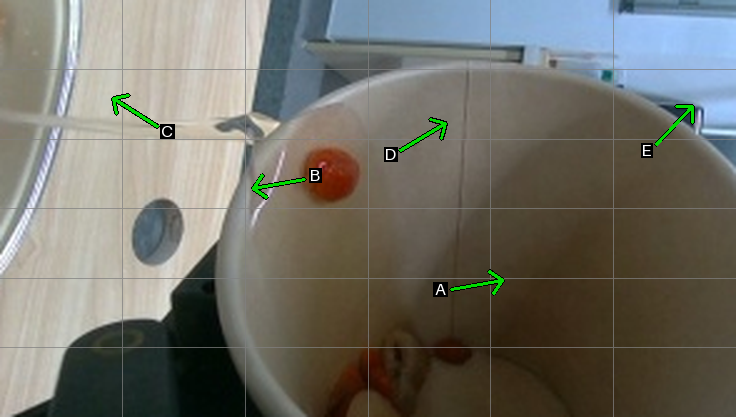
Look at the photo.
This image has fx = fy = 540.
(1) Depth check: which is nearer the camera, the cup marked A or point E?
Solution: the cup marked A
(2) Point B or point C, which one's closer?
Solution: point B
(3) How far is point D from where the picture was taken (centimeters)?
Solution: 10 centimeters
